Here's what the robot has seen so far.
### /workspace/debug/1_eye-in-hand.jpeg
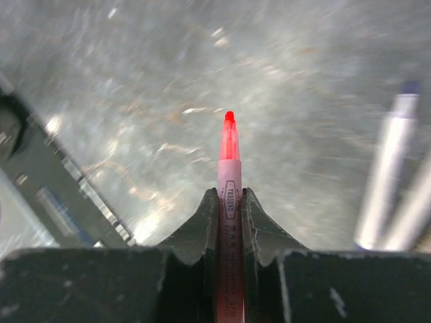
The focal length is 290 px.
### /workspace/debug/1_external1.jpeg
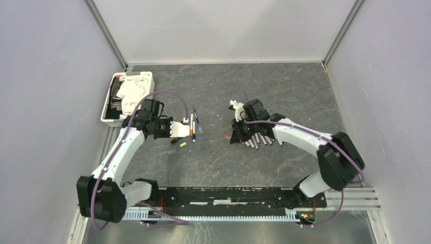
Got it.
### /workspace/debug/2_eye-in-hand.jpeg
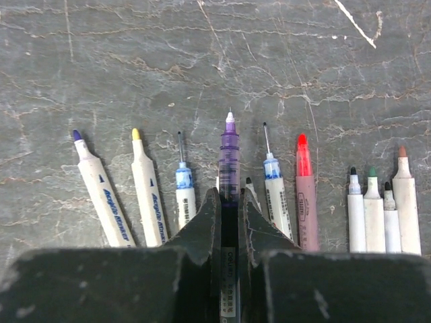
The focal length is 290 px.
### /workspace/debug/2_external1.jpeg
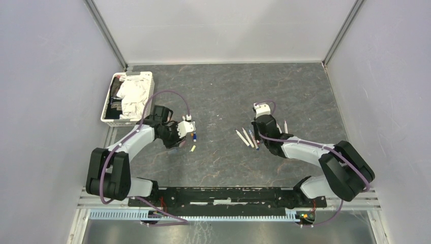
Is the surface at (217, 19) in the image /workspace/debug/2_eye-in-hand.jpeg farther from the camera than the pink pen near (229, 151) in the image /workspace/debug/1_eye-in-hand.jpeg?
Yes
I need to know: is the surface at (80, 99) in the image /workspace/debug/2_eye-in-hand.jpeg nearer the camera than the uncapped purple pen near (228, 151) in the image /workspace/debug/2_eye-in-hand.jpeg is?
No
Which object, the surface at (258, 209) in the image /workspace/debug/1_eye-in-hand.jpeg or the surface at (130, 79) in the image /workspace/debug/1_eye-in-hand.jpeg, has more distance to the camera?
The surface at (130, 79) in the image /workspace/debug/1_eye-in-hand.jpeg
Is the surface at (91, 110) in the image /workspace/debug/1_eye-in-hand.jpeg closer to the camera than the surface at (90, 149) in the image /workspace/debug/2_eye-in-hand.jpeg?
No
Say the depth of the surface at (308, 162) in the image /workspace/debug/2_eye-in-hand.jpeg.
17.4 cm
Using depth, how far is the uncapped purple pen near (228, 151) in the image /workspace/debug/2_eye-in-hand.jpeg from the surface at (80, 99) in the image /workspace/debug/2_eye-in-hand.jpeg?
10.8 cm
